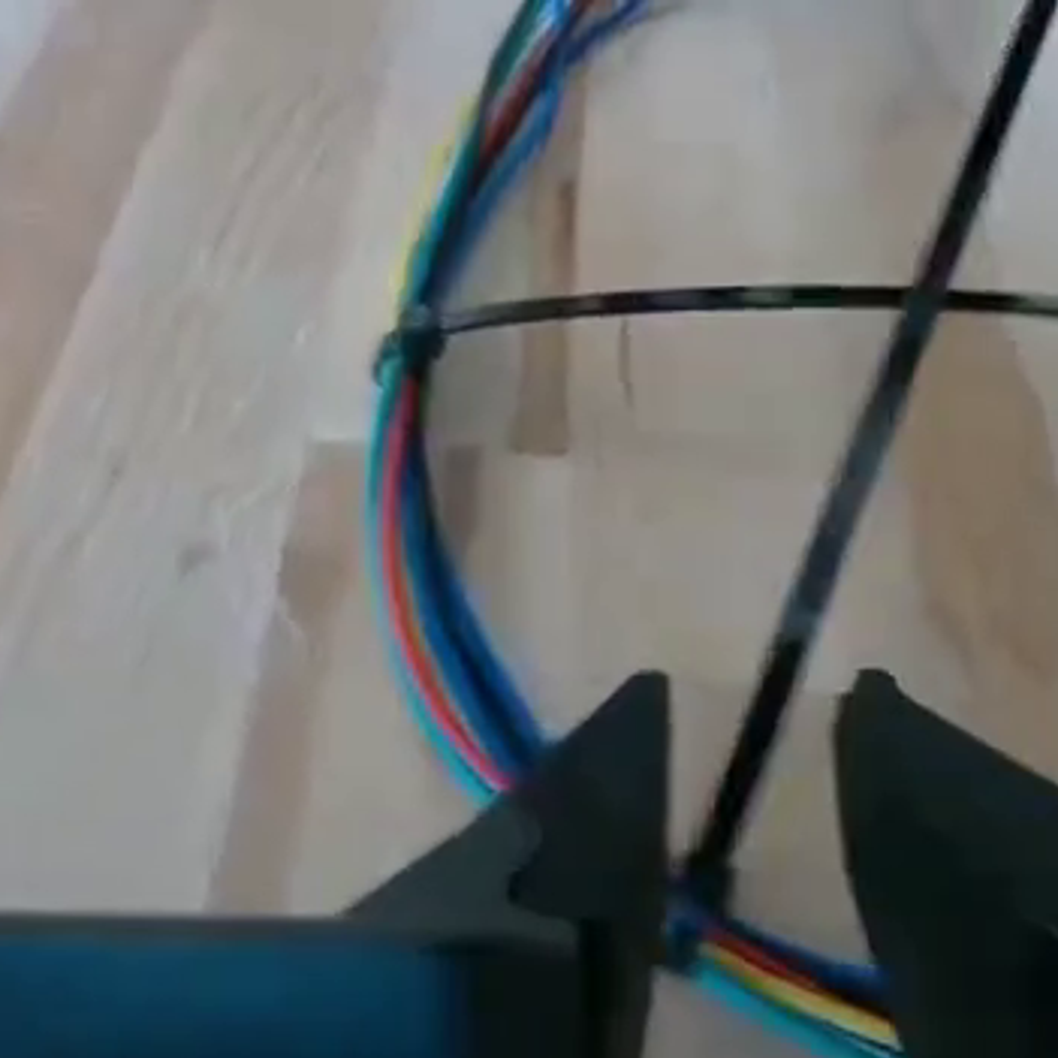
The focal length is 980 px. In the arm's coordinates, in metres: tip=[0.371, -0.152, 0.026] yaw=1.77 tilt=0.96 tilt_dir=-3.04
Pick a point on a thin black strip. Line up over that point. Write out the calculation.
Thin black strip: at (703, 869)
Spot straight below the gripper: (694, 823)
Offset right in the image ≈ 0.001 m
Offset up in the image ≈ -0.006 m
Image right, in the arm's axes = (cos(yaw), sin(yaw)) = (cos(1.77), sin(1.77)) = (-0.198, 0.980)
Image up, in the arm's axes = (-sin(yaw), cos(yaw)) = (-0.980, -0.198)
Move = offset right × image right + offset up × image up = 0.001 × (-0.198, 0.980) + (-0.006) × (-0.980, -0.198) = (0.006, 0.002) m
Goal = tip + move = (0.371, -0.152) + (0.006, 0.002) = (0.377, -0.150) m
Distance to move = √(0.006² + 0.002²) = 0.006 m
Lined up before the move (within 0.02 m)? 0.006 < 0.02, so yes
